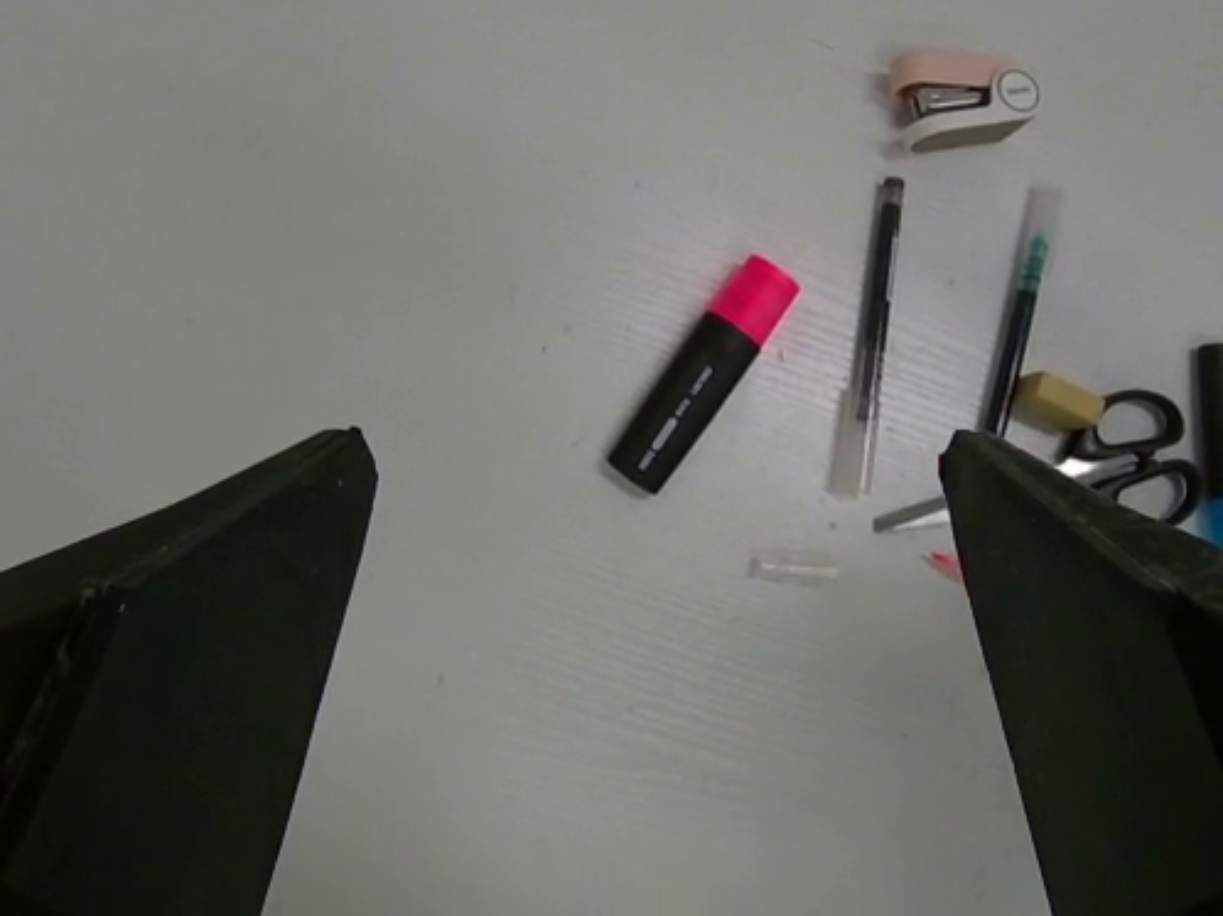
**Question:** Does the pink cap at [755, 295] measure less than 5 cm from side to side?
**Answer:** Yes.

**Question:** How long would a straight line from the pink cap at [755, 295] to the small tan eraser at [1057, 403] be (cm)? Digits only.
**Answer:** 13.9

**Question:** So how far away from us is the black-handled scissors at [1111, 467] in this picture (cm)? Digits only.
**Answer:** 42.7

